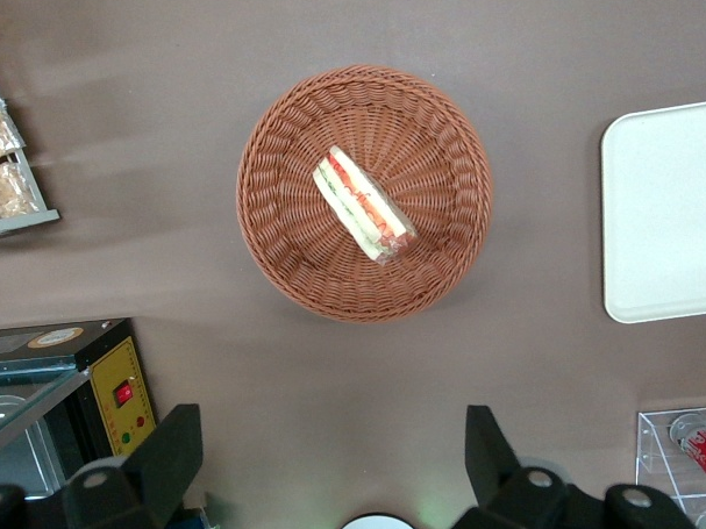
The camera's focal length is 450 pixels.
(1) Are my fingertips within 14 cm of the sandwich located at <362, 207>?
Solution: no
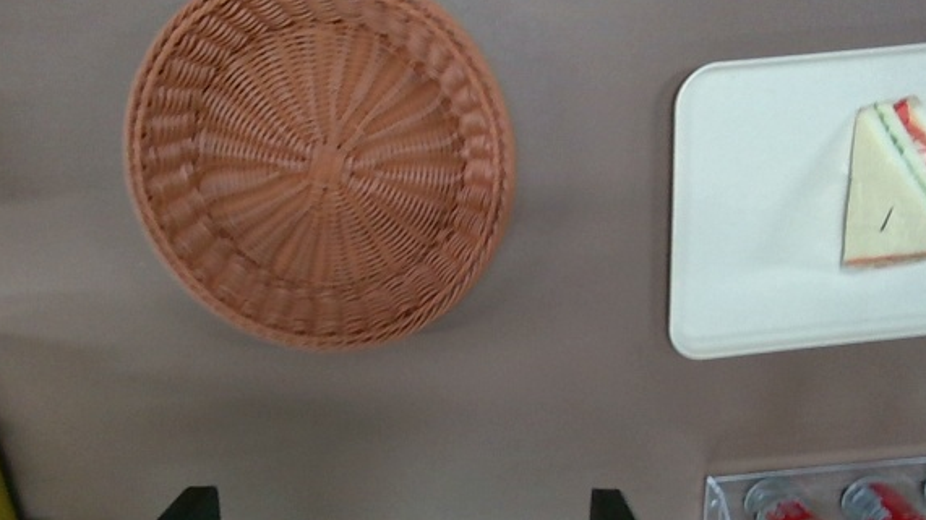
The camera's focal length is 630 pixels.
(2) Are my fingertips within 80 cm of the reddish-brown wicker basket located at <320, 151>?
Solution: yes
